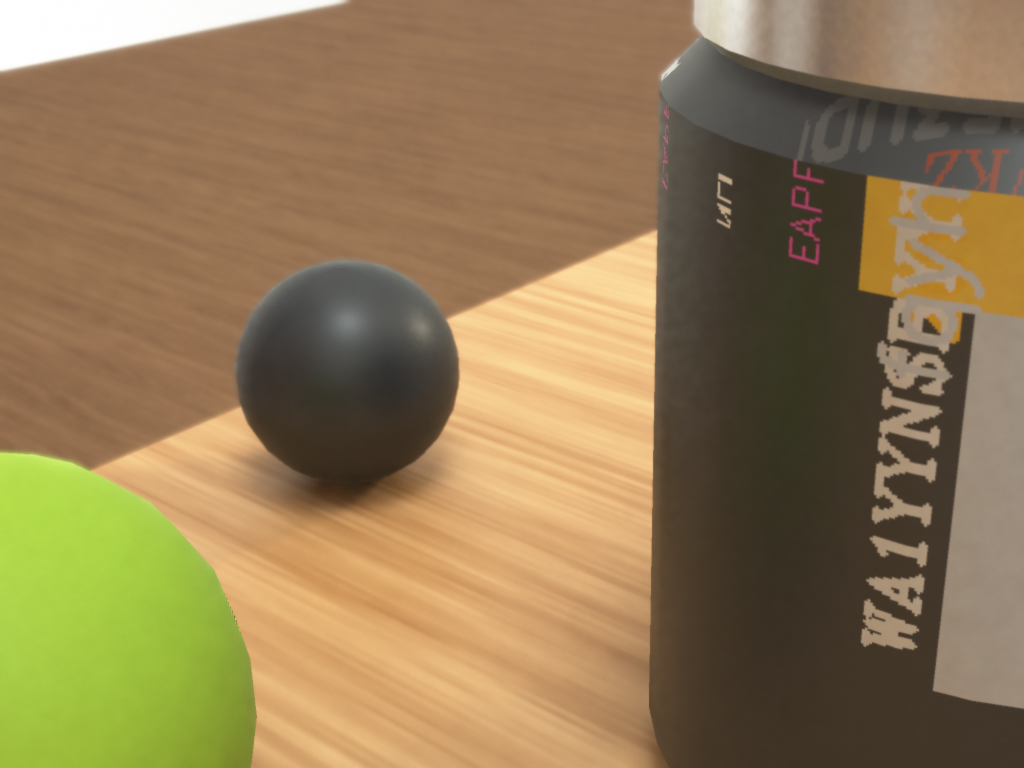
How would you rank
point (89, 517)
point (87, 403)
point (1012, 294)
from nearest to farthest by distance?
point (1012, 294)
point (89, 517)
point (87, 403)

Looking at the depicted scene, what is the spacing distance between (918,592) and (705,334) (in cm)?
3.4

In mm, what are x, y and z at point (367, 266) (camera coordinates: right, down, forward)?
(-25, -20, 256)

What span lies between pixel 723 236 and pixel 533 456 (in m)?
0.133

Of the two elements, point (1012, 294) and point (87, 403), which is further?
point (87, 403)

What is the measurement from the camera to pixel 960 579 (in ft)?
0.454

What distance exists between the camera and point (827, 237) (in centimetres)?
13.4

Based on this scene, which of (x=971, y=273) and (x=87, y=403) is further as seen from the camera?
(x=87, y=403)

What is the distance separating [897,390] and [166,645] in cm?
7.4

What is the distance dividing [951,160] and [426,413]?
13.8 cm

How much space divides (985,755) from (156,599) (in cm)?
8.3

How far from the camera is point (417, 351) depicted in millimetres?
249

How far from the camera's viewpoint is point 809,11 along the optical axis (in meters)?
0.133

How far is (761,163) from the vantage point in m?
0.138

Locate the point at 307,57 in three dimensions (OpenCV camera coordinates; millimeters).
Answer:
(-667, -1065, 4801)

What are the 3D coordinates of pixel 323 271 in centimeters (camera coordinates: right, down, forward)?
(-3.2, -1.9, 25.4)

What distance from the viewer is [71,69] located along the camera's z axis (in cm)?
471.7

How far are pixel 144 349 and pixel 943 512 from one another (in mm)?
2513

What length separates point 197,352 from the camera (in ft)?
8.323

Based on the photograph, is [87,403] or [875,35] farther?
[87,403]

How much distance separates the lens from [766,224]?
0.458 ft

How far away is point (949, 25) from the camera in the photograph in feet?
0.406

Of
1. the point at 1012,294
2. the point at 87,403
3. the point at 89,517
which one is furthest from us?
the point at 87,403
